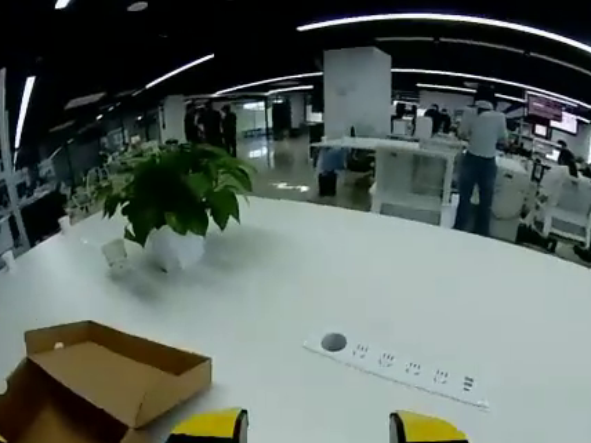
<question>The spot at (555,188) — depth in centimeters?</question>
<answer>166.9</answer>
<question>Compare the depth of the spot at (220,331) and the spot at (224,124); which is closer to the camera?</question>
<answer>spot at (220,331)</answer>
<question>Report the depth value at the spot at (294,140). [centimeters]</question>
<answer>557.2</answer>
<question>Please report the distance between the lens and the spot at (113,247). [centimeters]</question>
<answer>67.8</answer>
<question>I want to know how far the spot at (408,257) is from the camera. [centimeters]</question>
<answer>65.8</answer>
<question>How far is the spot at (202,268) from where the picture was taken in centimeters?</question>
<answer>67.8</answer>
